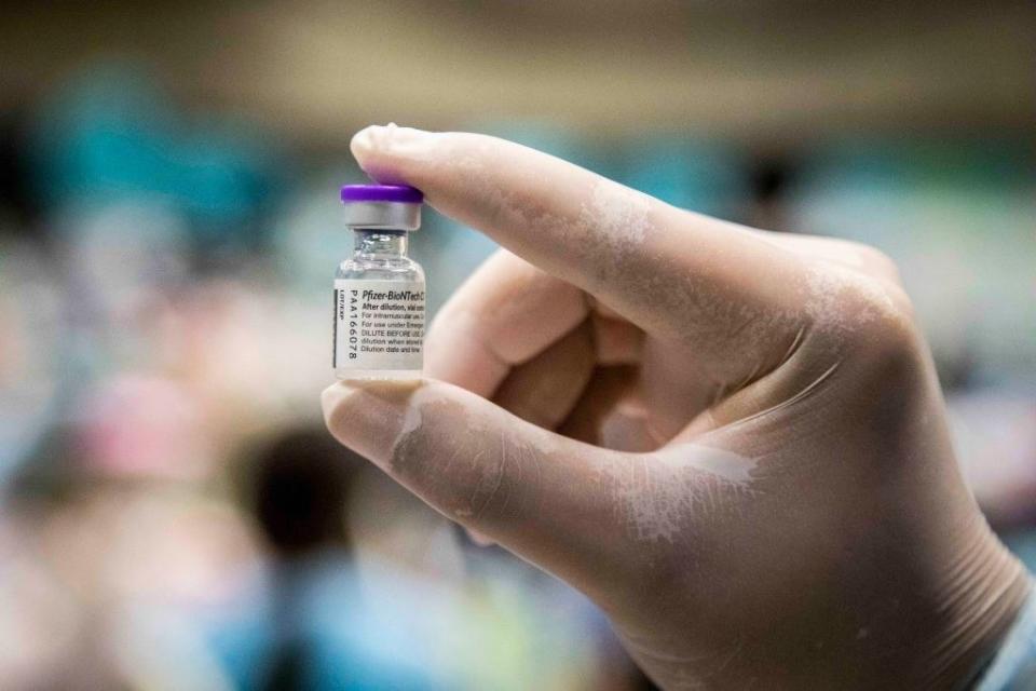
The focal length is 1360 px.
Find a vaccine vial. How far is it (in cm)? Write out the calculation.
Position in the image: (379, 286)
Edges: (377, 377), (383, 185)
Apparent span = sqrt((383 - 377)^2 + (377 - 185)^2) = 192 px
Physical span: about 3.5 cm
Depth = focal length * physical span / apparent span = 1360 * 3.5 / 192 = 24.8 cm
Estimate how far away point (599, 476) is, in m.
0.26
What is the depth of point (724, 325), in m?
0.26
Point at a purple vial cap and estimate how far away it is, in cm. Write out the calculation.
Position in the image: (381, 193)
Edges: (342, 192), (423, 194)
Apparent span = sqrt((423 - 342)^2 + (194 - 192)^2) = 81 px
Physical span: about 1.5 cm
Depth = focal length * physical span / apparent span = 1360 * 1.5 / 81 = 25.2 cm
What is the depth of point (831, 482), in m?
0.26
